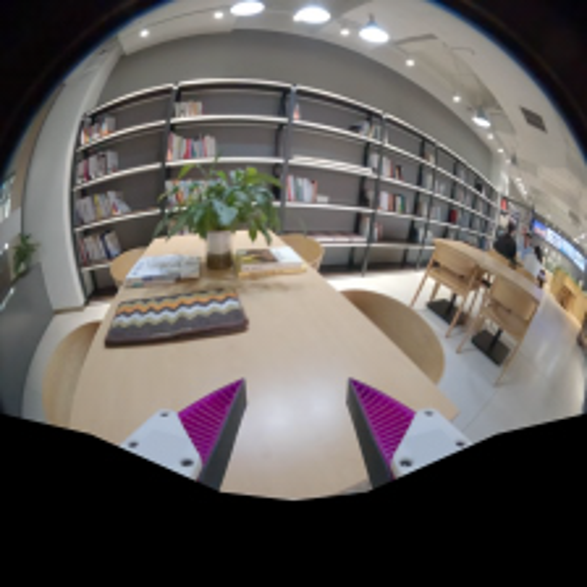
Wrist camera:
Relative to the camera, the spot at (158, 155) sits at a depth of 1.58 meters.
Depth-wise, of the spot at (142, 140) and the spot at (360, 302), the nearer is the spot at (360, 302).
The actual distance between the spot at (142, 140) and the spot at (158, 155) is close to 0.28 meters.
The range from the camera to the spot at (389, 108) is 2.01 meters.
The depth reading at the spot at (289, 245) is 1.25 meters.
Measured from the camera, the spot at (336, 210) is 2.58 meters away.
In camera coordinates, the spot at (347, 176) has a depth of 2.37 meters.
